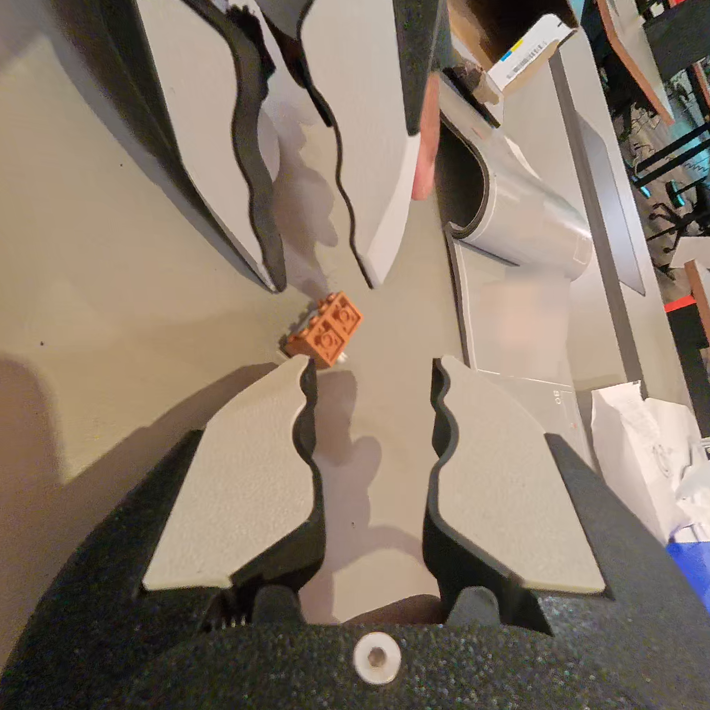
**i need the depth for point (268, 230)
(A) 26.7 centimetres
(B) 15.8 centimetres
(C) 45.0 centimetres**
(B)

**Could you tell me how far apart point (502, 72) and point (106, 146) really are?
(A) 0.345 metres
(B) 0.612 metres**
(A)

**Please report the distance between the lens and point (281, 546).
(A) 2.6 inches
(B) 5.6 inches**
(A)

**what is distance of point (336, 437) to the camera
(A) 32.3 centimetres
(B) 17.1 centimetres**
(B)

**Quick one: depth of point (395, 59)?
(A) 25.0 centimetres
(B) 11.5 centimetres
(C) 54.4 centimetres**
(B)

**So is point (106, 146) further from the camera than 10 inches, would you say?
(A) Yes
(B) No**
(B)

